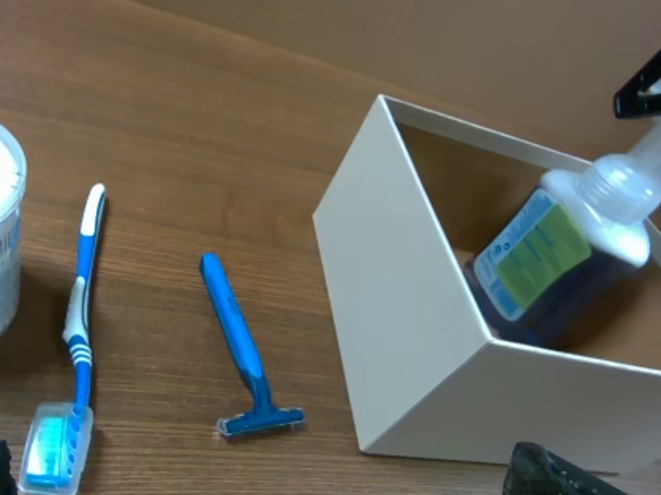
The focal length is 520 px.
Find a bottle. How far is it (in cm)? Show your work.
Position in the image: (571, 245)
Opposite edges: (556, 170), (641, 266)
Span in pixels = sqrt((641 - 556)**2 + (266 - 170)**2) = 128 px
Real span ~ 7.7 cm
Distance from the camera = focal length * real span / span in pixels = 520 * 7.7 / 128 = 31.3 cm
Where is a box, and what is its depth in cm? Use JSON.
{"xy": [649, 385], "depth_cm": 22.3}
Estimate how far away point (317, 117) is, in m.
0.491
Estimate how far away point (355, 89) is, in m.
0.563
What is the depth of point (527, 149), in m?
0.345
